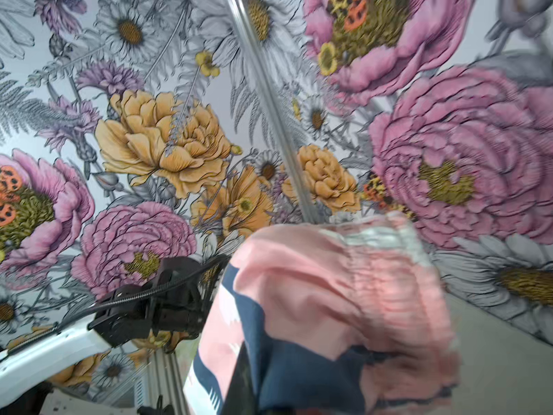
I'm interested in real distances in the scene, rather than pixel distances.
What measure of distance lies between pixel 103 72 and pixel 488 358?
3.392ft

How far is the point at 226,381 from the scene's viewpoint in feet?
0.29

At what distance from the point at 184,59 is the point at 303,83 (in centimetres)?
33.2

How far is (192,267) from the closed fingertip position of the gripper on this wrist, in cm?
35.3

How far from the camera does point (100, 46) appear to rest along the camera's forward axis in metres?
0.54

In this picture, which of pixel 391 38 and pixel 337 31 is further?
pixel 337 31

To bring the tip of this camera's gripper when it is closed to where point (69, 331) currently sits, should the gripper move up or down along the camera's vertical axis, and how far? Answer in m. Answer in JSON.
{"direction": "down", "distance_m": 0.129}

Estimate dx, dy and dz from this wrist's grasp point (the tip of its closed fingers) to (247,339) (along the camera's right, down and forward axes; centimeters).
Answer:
(-0.2, -0.9, -0.8)

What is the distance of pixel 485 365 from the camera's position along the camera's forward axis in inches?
18.87

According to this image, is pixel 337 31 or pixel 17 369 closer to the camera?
pixel 17 369

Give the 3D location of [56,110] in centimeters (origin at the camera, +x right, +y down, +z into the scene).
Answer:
(-52.6, -21.7, 52.3)

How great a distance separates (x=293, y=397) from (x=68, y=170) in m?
0.74

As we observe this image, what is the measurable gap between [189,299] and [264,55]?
0.67 meters

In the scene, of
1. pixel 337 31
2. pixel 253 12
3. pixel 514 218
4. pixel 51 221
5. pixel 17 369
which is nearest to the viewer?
pixel 17 369

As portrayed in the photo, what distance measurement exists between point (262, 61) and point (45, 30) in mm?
520

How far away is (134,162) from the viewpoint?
2.053ft

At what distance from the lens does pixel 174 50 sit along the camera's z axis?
2.030 ft

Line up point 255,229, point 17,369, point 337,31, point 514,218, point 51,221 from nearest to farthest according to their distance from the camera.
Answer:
point 17,369, point 514,218, point 337,31, point 51,221, point 255,229

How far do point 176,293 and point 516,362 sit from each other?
0.65 metres

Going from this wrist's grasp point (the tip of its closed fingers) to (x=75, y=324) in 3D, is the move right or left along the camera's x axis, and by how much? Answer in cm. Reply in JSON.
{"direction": "left", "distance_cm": 32.0}

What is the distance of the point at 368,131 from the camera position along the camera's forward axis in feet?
1.84

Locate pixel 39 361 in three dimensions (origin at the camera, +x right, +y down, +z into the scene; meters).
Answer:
(-0.363, 0.220, 0.315)

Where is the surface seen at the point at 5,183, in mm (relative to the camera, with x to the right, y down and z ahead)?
(-645, -56, 504)

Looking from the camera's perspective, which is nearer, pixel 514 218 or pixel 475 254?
pixel 514 218

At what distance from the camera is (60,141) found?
537 mm

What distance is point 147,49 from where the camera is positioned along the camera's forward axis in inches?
23.19

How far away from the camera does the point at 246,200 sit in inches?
32.67
